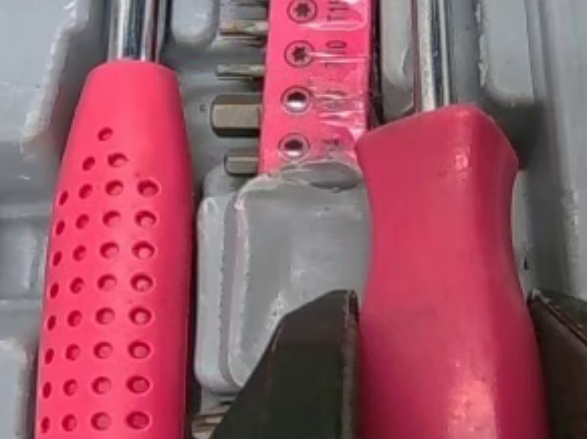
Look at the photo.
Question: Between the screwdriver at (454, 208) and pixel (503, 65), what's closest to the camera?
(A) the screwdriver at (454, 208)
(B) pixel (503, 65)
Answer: (A) the screwdriver at (454, 208)

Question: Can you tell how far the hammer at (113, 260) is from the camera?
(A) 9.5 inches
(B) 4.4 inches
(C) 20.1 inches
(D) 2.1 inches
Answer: (B) 4.4 inches

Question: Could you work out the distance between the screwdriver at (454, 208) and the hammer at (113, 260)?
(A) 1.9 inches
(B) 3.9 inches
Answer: (A) 1.9 inches

